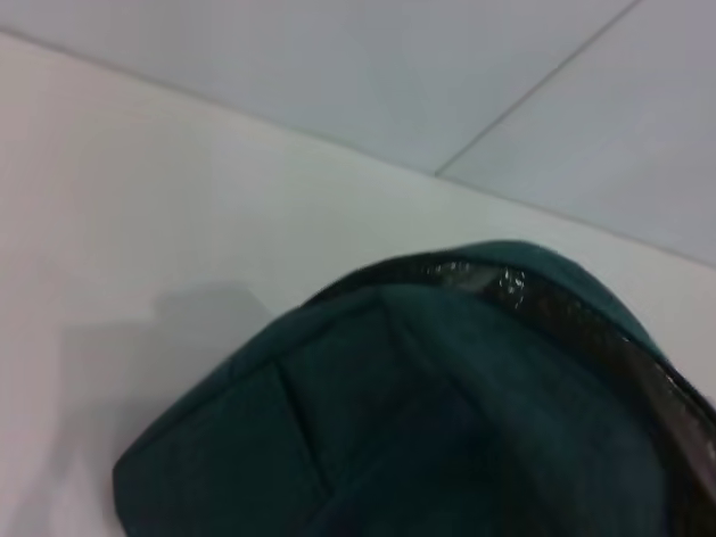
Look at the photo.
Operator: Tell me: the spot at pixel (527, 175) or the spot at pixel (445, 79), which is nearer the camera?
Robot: spot at pixel (445, 79)
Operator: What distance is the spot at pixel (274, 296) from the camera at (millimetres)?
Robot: 402
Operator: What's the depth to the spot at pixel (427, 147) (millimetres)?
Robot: 550
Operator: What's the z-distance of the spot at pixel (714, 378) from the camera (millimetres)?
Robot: 726
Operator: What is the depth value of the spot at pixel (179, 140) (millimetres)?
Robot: 421
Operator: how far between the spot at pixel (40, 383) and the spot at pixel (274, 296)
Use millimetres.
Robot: 142
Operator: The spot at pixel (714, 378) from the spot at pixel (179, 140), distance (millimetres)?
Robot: 596
